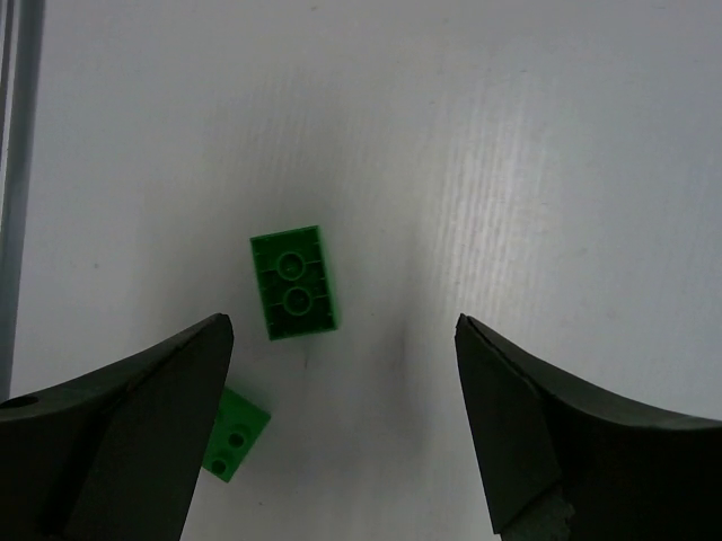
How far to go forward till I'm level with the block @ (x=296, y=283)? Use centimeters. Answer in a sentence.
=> Projected onto the approach axis, the distance from the fingertips to the block @ (x=296, y=283) comes to 4.2 cm.
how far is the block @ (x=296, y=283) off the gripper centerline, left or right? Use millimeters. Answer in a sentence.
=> Seen from the wrist camera, the block @ (x=296, y=283) is offset from the fingertips by 23 mm left.
